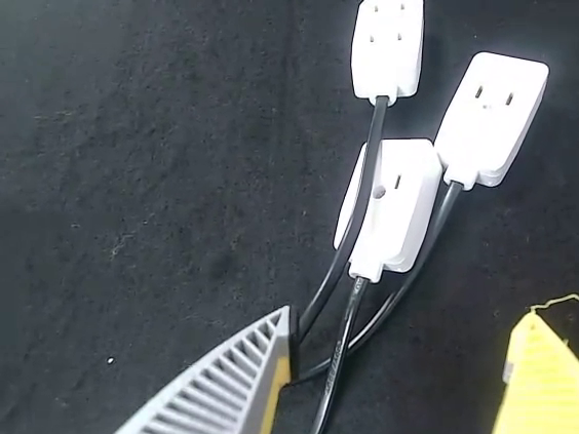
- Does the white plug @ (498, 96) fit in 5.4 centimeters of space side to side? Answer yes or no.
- yes
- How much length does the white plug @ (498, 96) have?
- approximately 5.4 centimeters
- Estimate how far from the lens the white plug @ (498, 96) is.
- approximately 17.8 centimeters
